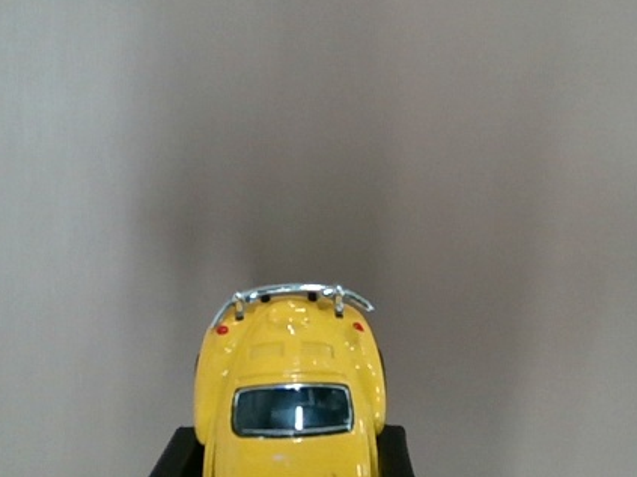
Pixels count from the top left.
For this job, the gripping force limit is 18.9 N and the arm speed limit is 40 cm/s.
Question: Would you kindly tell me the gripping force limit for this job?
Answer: 18.9 N.

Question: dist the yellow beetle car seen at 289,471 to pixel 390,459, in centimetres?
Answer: It comes to 2.9cm.

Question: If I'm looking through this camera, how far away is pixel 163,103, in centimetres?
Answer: It's about 27.8cm away.

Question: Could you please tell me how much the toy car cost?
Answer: I can't tell from the photo.

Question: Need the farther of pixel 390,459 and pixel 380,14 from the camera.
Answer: Looks like pixel 380,14.

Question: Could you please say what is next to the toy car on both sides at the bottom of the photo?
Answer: Black gripper-like parts.

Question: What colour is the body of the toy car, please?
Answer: Yellow.

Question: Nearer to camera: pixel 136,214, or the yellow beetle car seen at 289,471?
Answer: The yellow beetle car seen at 289,471 is in front.

